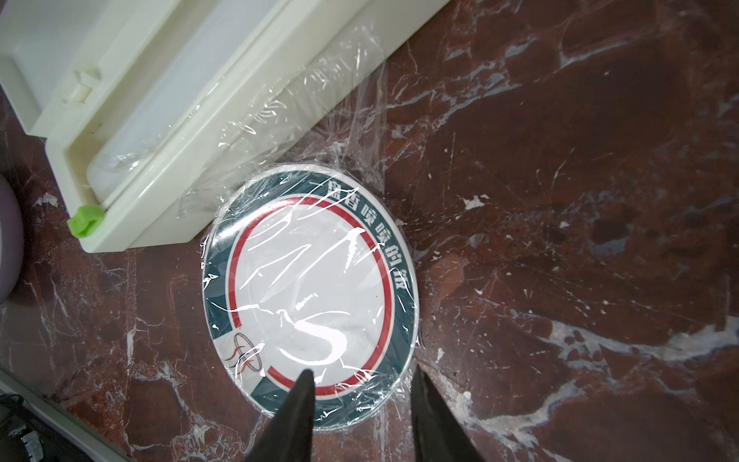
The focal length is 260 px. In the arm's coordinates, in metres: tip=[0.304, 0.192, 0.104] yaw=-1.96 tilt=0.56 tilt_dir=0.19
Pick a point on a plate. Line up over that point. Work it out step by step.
Plate: at (311, 287)
Spot straight below the gripper: (401, 315)
Error right in the picture ~ -0.073 m
Error up in the picture ~ 0.010 m
Picture right, in the arm's axes = (cos(yaw), sin(yaw)) = (cos(-1.96), sin(-1.96)) = (-0.379, -0.925)
Picture up, in the arm's axes = (-sin(yaw), cos(yaw)) = (0.925, -0.379)
Move = error right * picture right + error up * picture up = -0.073 * (-0.379, -0.925) + 0.010 * (0.925, -0.379) = (0.037, 0.064) m
New position = tip + move = (0.304, 0.192) + (0.037, 0.064) = (0.341, 0.256) m
Length of the move = sqrt(0.037**2 + 0.064**2) = 0.074 m
Lined up before the move (within 0.02 m)? 0.074 >= 0.02, so no
